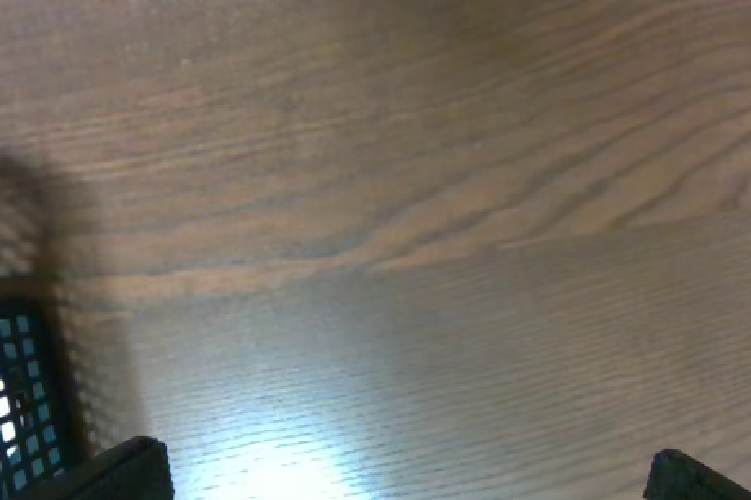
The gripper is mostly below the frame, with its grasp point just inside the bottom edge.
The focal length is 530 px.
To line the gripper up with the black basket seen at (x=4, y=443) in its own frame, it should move 19 centimetres to the left and 10 centimetres down.
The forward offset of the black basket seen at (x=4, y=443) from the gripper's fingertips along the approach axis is 12 centimetres.
